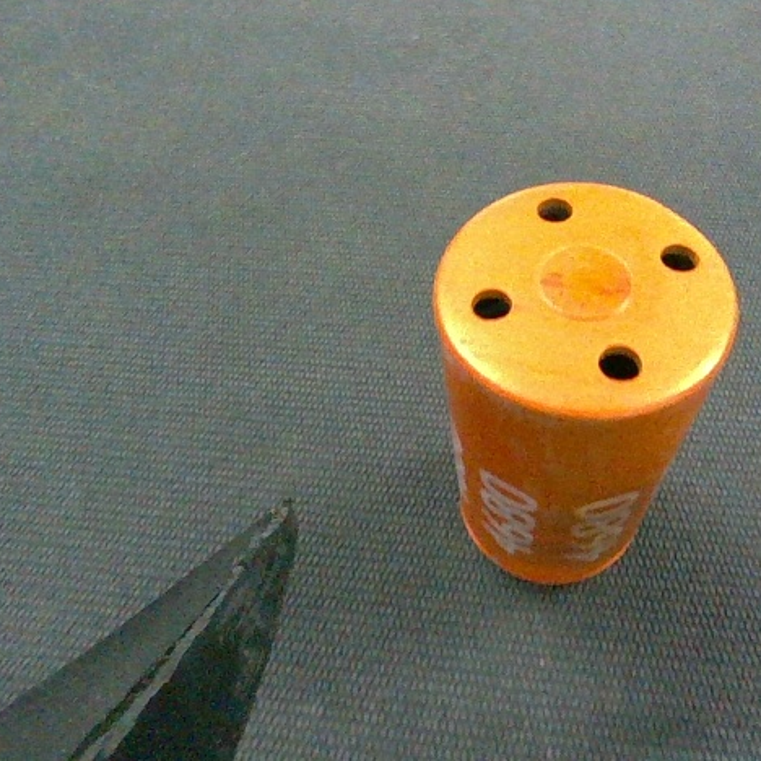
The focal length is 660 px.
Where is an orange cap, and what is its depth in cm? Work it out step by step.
Location: (586, 304)
Edges: (434, 308), (681, 439)
Apparent size = sqrt((681 - 434)^2 + (439 - 308)^2) = 280 px
Physical size: about 4.1 cm
Distance from the camera = focal length * physical size / apparent size = 660 * 4.1 / 280 = 9.7 cm
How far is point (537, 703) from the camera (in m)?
0.137
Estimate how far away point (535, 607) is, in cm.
14.7
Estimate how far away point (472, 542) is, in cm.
15.6
